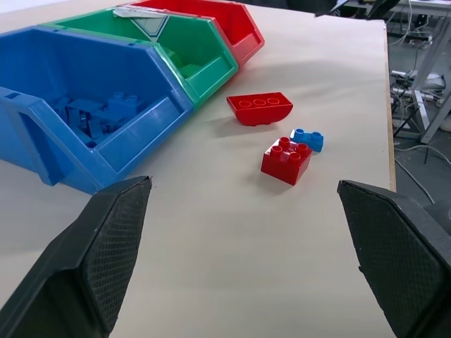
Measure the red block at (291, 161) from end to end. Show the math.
True span ≈ 3.5 cm
Edge pixels: (267, 150), (306, 168)
Apparent span = √((306 - 267)² + (168 - 150)²) = 43 px
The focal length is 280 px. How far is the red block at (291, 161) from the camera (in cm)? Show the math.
Depth = focal length · true span / apparent span = 280 · 3.5 / 43 = 22.8 cm
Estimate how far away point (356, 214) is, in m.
0.088
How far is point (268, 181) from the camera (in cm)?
22.8
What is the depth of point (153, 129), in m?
0.220
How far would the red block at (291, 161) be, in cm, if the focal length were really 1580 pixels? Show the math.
Depth = focal length · true span / apparent span = 1580 · 3.5 / 43 = 128.6 cm
